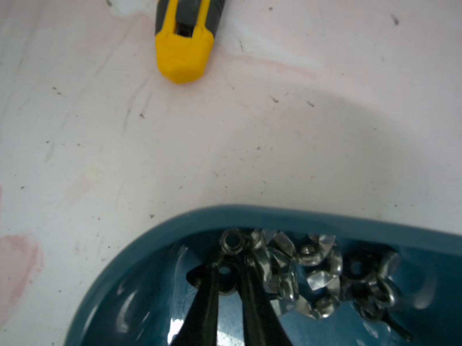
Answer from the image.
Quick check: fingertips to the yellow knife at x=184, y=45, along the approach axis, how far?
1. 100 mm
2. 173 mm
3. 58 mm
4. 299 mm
3
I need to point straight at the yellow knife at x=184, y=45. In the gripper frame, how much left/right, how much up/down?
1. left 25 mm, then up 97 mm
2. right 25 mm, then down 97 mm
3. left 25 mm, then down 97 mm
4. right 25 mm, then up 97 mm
1
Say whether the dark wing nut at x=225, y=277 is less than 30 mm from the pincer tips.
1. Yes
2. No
1
